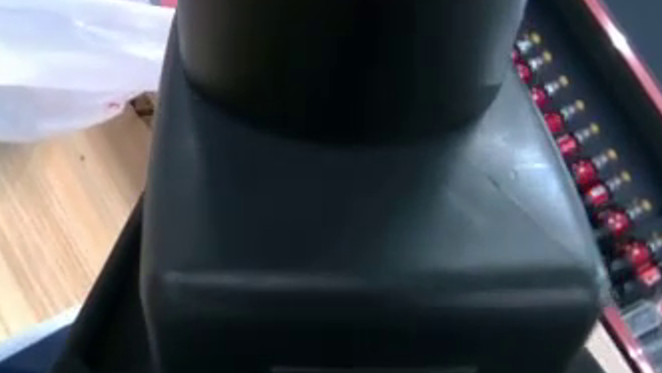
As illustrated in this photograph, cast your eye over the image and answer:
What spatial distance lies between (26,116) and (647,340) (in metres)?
1.923

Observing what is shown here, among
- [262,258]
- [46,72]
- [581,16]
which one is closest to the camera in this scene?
[262,258]

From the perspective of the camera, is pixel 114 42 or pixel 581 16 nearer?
pixel 114 42

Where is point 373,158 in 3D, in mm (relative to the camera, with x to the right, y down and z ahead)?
(4, -2, 63)

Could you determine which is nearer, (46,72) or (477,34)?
(477,34)

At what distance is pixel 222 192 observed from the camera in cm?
5.8

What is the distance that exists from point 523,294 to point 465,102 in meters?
0.020

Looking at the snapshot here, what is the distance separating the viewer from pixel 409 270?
55mm

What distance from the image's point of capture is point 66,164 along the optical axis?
1.001ft

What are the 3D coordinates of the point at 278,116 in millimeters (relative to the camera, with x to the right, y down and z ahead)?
(-5, -7, 62)

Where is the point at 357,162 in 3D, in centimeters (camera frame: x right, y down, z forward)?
(0.2, -0.2, 6.2)

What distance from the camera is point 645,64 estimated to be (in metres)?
1.920

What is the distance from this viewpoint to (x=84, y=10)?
19.3 centimetres

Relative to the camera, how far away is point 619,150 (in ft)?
6.331

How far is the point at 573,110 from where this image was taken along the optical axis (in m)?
1.957

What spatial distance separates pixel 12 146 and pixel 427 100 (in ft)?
0.837

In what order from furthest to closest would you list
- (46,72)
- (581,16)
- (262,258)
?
(581,16) → (46,72) → (262,258)

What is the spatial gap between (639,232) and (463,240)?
2011 millimetres

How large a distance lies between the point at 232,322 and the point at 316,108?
21mm

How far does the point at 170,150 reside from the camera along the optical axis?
62mm

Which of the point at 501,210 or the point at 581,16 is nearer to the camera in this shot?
the point at 501,210

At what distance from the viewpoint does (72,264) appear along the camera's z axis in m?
0.261
